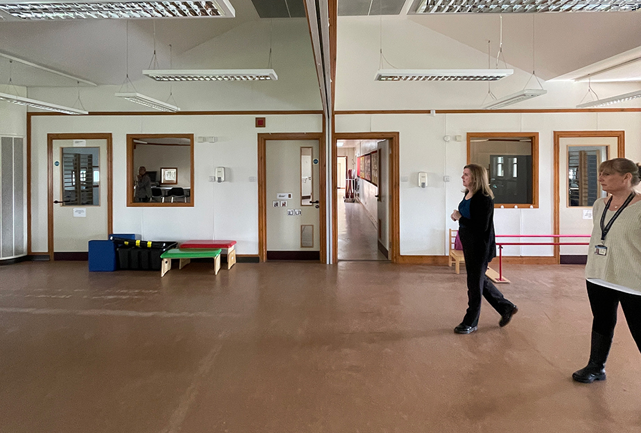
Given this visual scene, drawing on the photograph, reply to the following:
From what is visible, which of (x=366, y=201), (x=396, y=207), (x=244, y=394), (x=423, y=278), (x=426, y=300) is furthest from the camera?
(x=366, y=201)

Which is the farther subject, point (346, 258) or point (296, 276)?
point (346, 258)

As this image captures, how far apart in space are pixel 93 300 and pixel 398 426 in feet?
13.8

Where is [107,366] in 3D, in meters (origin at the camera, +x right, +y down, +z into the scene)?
(-1.63, 1.15, 3.19)

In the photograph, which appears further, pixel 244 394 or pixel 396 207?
pixel 396 207

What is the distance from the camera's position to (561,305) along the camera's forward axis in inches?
187

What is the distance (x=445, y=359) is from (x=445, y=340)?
1.43 feet

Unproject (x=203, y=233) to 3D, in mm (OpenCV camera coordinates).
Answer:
(-2114, 313, 7527)

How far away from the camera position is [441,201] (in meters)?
7.29

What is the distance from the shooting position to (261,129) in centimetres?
740

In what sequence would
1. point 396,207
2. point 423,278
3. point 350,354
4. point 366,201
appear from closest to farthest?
1. point 350,354
2. point 423,278
3. point 396,207
4. point 366,201

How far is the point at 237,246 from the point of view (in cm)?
749

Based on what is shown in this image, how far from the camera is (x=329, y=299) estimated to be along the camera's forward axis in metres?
5.05

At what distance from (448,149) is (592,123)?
98.0 inches

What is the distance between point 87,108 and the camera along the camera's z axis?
24.8ft

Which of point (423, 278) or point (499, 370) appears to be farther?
point (423, 278)

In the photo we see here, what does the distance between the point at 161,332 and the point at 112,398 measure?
4.07ft

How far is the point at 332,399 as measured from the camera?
2.68m

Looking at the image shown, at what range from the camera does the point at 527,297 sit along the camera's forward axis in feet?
16.8

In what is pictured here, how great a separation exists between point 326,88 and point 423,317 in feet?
9.41

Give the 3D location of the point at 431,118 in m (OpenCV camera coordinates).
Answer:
(1.93, -1.71, 7.26)

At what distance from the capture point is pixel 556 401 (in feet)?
8.61

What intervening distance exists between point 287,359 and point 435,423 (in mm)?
1294
